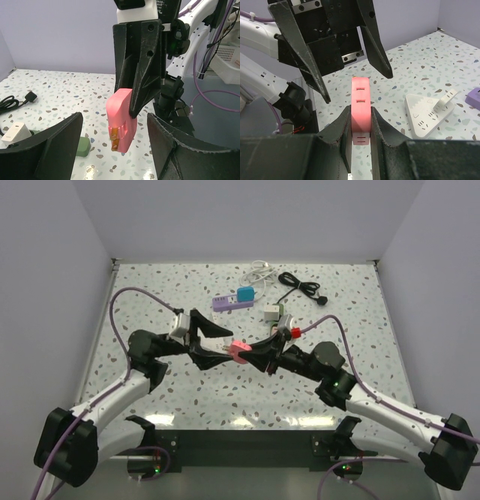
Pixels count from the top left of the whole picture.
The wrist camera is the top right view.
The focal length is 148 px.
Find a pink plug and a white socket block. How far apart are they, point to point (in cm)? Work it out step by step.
Pink plug: at (360, 95), depth: about 12.7 cm
White socket block: at (427, 108), depth: about 40.7 cm
Gap across the image: about 18.6 cm
Depth gap = 40.7 - 12.7 = 28.0 cm
Straight-line distance = sqrt(gap across the image^2 + depth gap^2) = sqrt(18.6^2 + 28.0^2) = 33.6 cm
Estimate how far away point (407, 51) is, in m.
0.700
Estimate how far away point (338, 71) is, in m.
0.703
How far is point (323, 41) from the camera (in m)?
0.193
